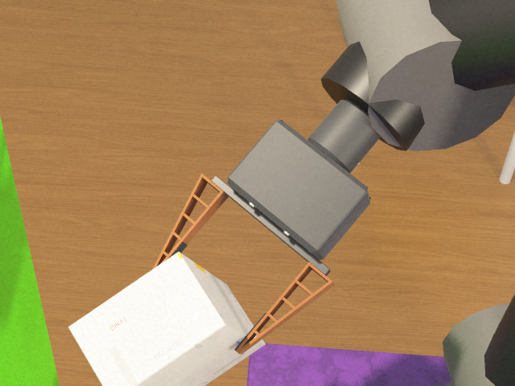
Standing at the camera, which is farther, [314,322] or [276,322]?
[314,322]

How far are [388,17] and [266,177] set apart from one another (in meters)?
0.14

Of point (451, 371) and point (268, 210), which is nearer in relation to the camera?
point (268, 210)

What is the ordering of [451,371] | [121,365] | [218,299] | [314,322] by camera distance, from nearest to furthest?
[121,365]
[218,299]
[451,371]
[314,322]

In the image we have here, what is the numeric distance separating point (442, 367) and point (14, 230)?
18.34 inches

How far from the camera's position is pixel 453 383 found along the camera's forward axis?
3.020 feet

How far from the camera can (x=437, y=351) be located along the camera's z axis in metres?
2.16

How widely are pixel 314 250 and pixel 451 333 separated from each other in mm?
262

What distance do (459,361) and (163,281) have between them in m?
0.35

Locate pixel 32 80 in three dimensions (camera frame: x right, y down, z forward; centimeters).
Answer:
(-60.8, -30.6, 268.6)

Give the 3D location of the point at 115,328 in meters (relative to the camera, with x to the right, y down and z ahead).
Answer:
(-0.094, 0.090, 0.659)

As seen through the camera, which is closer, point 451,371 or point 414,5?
point 414,5

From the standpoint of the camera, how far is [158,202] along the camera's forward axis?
2.41 metres

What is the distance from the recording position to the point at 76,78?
8.848ft

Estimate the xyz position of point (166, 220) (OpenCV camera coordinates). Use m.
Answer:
(-0.218, 0.066, 2.377)

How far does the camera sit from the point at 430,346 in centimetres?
216.7

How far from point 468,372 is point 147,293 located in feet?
1.16

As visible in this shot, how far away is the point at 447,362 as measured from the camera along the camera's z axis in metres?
0.94

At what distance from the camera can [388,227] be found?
2.39 meters

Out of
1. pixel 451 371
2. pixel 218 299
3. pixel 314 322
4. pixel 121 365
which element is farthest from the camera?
pixel 314 322

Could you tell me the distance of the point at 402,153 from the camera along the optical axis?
255.4cm

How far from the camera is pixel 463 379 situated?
0.89m

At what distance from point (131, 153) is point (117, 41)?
440 millimetres
